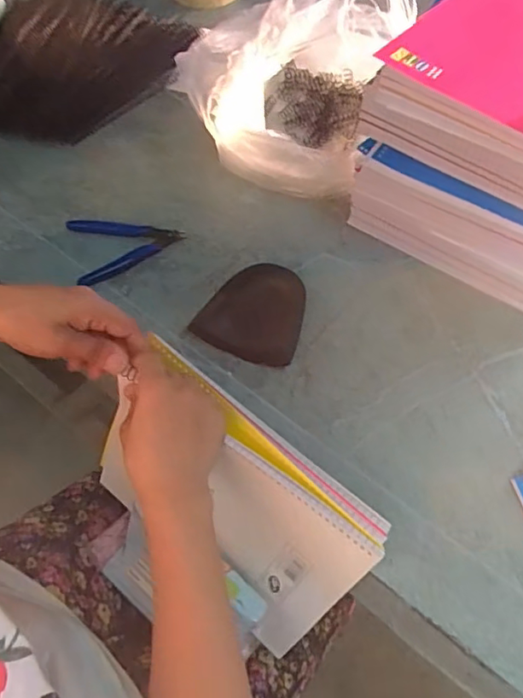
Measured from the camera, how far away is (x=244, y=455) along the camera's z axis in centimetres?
43.1

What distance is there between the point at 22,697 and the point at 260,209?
52.1 cm

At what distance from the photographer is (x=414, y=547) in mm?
453

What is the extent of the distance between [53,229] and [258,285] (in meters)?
0.26

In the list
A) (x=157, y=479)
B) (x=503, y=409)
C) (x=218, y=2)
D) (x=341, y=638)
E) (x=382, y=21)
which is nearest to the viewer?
(x=157, y=479)

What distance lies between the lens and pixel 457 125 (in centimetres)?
46.6

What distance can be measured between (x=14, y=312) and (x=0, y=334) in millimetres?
24

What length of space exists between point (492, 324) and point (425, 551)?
24.9 centimetres

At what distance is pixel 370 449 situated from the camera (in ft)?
1.63

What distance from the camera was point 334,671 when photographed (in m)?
1.21

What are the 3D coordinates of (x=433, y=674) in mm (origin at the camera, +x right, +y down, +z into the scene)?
(358, 676, 1154)

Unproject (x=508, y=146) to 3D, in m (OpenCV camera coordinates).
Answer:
(0.200, -0.164, 0.450)

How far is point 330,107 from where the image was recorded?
0.75 m

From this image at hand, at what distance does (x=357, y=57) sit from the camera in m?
0.79

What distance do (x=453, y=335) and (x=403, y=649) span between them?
3.010 feet

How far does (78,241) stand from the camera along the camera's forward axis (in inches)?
25.04

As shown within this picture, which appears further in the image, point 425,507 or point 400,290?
point 400,290

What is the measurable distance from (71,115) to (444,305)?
56.9cm

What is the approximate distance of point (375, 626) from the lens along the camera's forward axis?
4.022 ft

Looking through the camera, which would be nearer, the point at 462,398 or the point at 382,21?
the point at 462,398

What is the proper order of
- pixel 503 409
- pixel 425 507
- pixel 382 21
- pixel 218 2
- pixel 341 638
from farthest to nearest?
pixel 341 638
pixel 218 2
pixel 382 21
pixel 503 409
pixel 425 507

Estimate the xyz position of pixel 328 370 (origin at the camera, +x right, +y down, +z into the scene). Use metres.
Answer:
(0.064, 0.021, 0.539)
